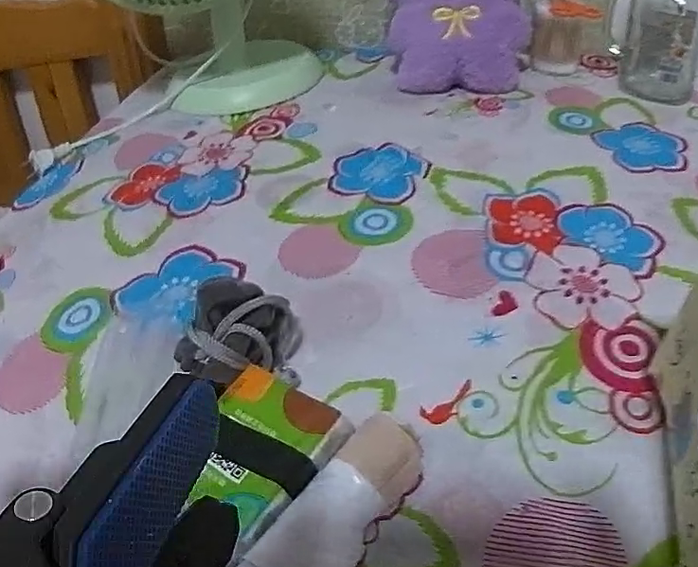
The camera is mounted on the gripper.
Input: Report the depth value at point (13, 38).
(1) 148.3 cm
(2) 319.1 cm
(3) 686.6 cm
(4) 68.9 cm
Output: 4
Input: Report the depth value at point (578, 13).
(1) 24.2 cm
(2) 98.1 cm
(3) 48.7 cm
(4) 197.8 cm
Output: 3
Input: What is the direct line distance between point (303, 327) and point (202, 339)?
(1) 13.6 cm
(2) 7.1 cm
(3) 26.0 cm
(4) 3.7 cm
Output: 2
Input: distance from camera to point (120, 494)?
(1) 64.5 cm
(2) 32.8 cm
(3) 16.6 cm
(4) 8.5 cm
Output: 4
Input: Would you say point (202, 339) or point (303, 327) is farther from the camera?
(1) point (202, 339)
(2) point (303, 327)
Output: 2
